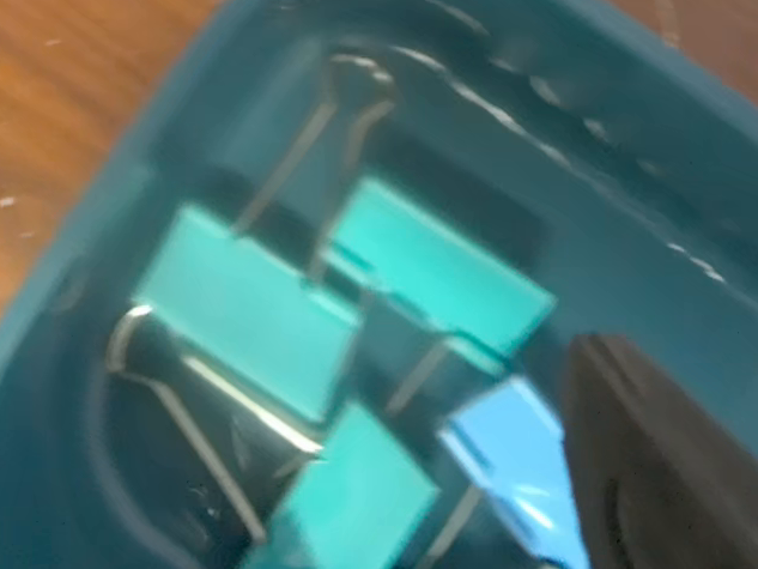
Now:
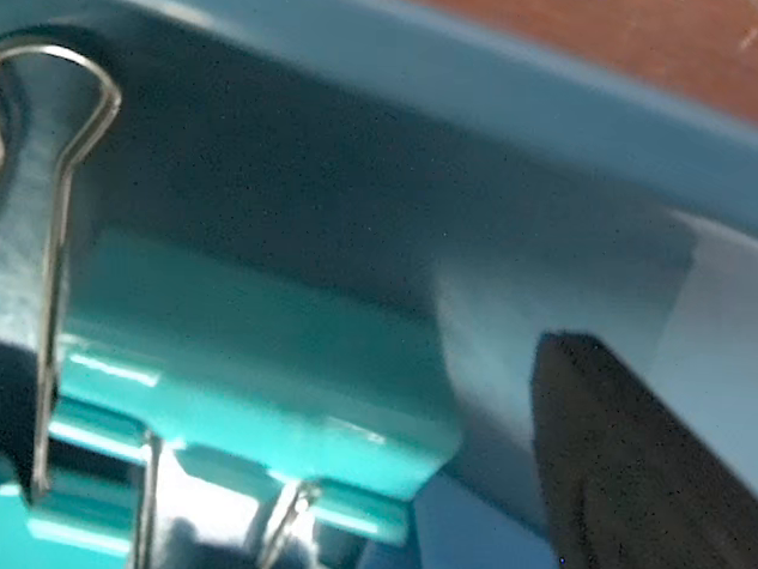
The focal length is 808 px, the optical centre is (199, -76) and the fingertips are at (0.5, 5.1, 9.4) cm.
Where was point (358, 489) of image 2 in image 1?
[478, 342]
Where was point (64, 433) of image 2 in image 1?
[330, 258]
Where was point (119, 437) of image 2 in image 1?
[359, 271]
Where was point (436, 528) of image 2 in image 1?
[514, 382]
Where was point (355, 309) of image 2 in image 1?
[491, 260]
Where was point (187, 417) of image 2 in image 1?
[394, 275]
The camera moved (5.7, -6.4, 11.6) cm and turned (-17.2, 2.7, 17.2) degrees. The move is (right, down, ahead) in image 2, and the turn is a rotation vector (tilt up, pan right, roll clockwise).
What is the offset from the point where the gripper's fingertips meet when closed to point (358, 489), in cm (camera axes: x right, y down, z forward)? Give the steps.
In image 1: (478, 342)
Lens distortion: small
Without the rotation = (478, 342) rotated by (17.2, -2.7, -17.2) degrees = (481, -15)
Parallax in y = -15 - 489 = -504 px
Pixels from centre = -15 - (-76) = 61 px
Depth = (focal length * move down - pixels from centre * move ahead) / parallax = (808 * (-6.4) - 61 * 11.6) / (-504) = (-5171.2 - 707.6) / (-504) = -5878.8 / (-504) = 11.7 cm
Right of the camera: about 2.3 cm
Down from the camera: about 7.6 cm
Offset = (right, down, depth) - fingertips = (2.3, 7.6, 11.7) - (0.5, 5.1, 9.4) = (1.8, 2.5, 2.3) cm
Is that point where the fingertips would close? no
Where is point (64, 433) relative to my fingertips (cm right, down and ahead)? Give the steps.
In image 1: (330, 258)
Lens distortion: small
Without the rotation = (330, 258) rotated by (17.2, -2.7, -17.2) degrees = (336, -43)
Parallax in y = -43 - 433 = -476 px
Pixels from centre = -43 - (-76) = 33 px
Depth = (focal length * move down - pixels from centre * move ahead) / parallax = (808 * (-6.4) - 33 * 11.6) / (-476) = (-5171.2 - 382.8) / (-476) = -5554 / (-476) = 11.7 cm
Right of the camera: about -2.0 cm
Down from the camera: about 6.9 cm
Offset = (right, down, depth) - fingertips = (-2.0, 6.9, 11.7) - (0.5, 5.1, 9.4) = (-2.5, 1.8, 2.3) cm
Is that point where the fingertips would close? no
